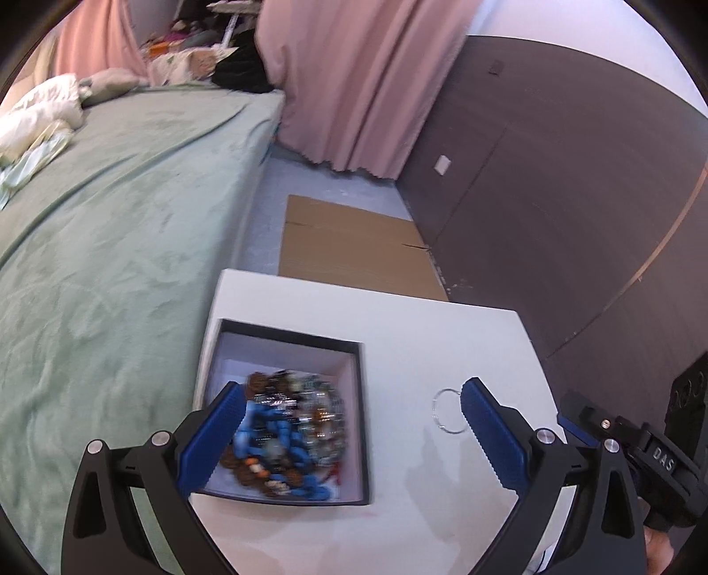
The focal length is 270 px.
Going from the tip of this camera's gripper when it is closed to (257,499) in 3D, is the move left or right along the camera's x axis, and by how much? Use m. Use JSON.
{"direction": "left", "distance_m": 0.052}

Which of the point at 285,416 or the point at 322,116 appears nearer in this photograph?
the point at 285,416

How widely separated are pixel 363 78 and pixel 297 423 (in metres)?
1.521

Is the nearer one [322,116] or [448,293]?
[448,293]

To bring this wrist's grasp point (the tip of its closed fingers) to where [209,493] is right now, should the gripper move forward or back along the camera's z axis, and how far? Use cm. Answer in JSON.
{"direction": "back", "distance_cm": 2.7}

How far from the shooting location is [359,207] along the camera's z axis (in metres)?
1.368

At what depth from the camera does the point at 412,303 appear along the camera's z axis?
338 mm

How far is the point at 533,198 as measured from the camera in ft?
2.299

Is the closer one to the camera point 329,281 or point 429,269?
point 329,281

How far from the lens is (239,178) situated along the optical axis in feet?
1.392

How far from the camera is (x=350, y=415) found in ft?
0.595

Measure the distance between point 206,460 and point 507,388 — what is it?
1.131ft

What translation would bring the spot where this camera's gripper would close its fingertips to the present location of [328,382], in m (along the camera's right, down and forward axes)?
(-0.021, 0.032, 0.090)

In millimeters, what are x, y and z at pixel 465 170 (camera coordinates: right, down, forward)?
(496, -588, 1031)

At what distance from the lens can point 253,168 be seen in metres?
0.539

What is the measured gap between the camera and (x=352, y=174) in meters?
1.602

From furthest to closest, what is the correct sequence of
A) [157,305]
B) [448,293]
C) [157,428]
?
[448,293] → [157,305] → [157,428]

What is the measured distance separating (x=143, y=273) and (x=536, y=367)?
536 mm

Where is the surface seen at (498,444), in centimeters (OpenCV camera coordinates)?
(4.8, 4.7, 7.2)

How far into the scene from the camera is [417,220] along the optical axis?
4.617 ft

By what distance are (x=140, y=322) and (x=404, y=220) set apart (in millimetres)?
1404

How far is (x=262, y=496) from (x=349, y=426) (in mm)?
84

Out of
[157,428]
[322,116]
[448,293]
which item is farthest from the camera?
[322,116]

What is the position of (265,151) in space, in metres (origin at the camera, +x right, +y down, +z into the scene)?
(-0.291, -0.498, 0.761)

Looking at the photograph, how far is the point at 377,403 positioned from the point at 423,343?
98 mm

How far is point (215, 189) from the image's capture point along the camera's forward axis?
36.9cm

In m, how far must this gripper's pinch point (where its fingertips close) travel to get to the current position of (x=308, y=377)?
0.094
